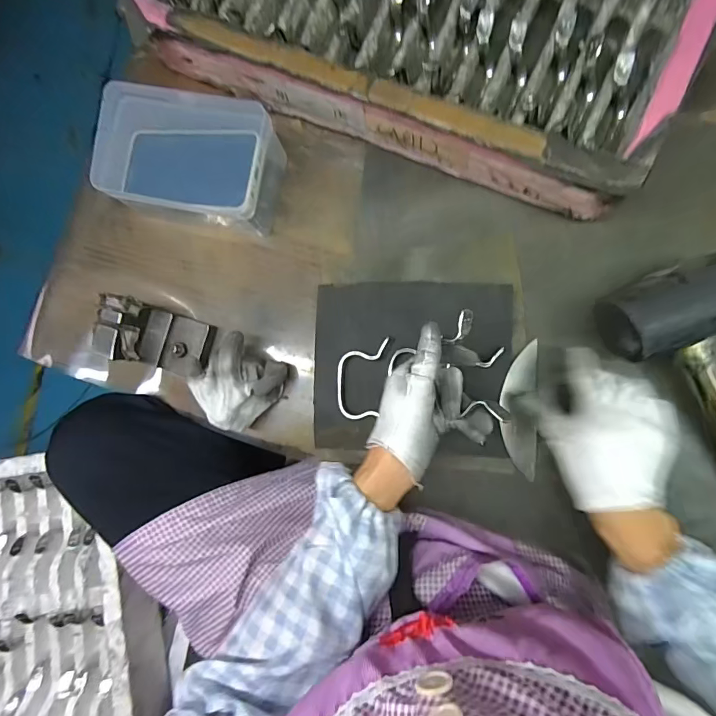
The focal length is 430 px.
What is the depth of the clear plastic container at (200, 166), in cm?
46.5
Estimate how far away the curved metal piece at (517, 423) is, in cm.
43.9
